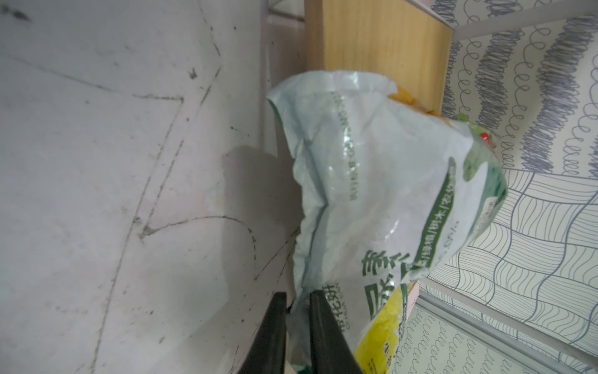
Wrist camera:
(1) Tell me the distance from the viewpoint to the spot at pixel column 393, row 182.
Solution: around 8.0 centimetres
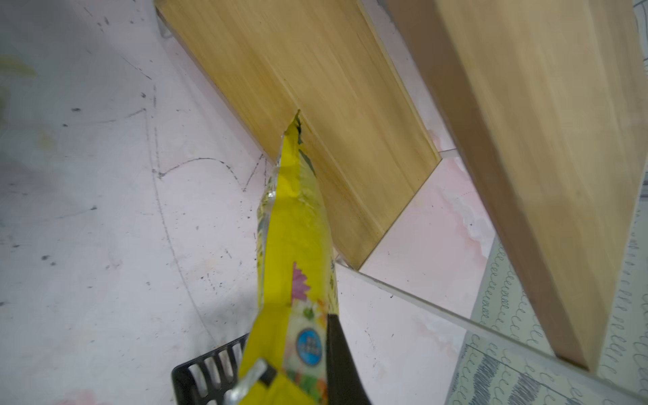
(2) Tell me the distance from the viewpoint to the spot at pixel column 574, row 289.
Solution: around 9.2 centimetres
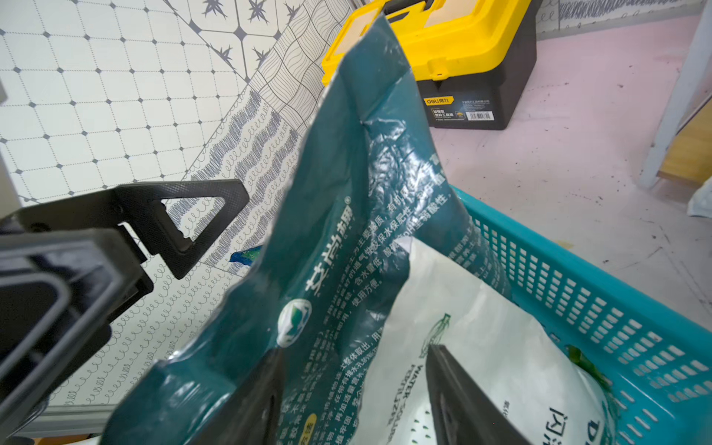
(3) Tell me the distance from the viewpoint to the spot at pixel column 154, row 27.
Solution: around 40.4 centimetres
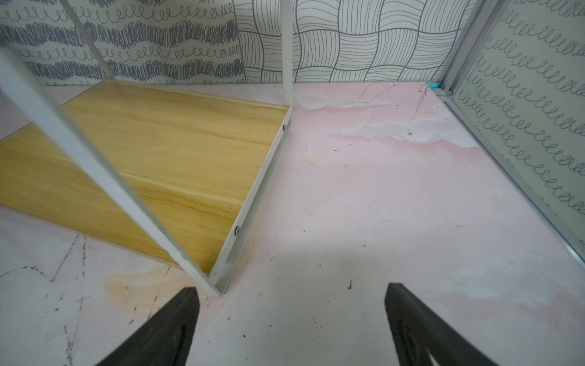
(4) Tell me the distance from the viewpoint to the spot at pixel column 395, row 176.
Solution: around 23.4 centimetres
